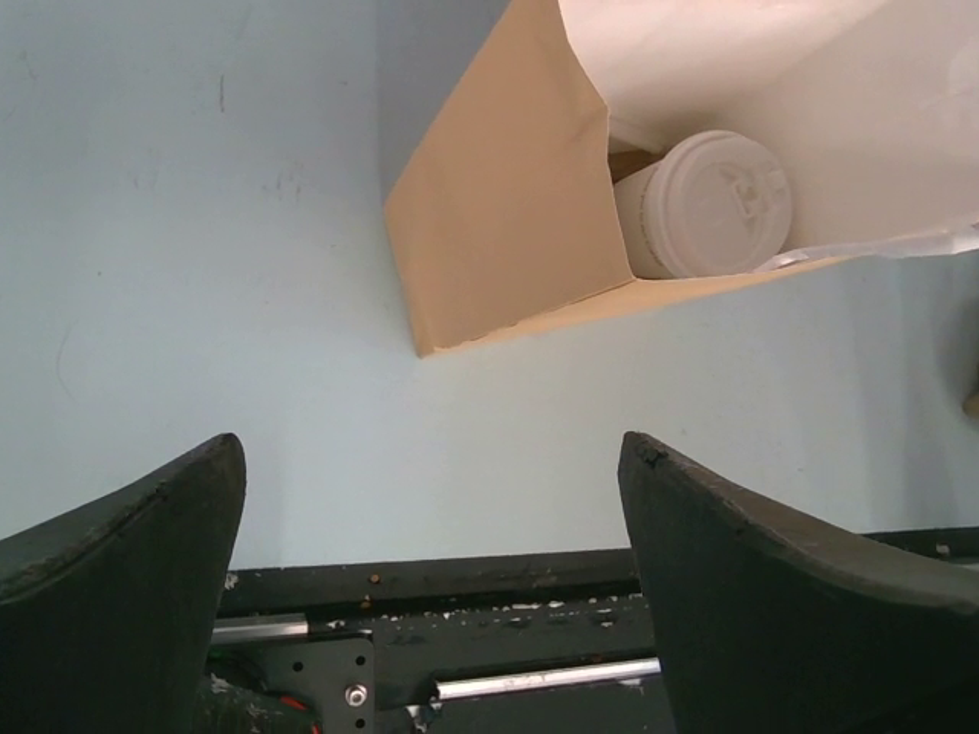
How far off are the gripper fingertips from the white plastic lid at pixel (716, 210)? (Unit: millimeters) Just the number.
Answer: 294
sideways offset the bag at pixel (886, 90) vs gripper
(Unit: millimeters)
Answer: 223 to the right
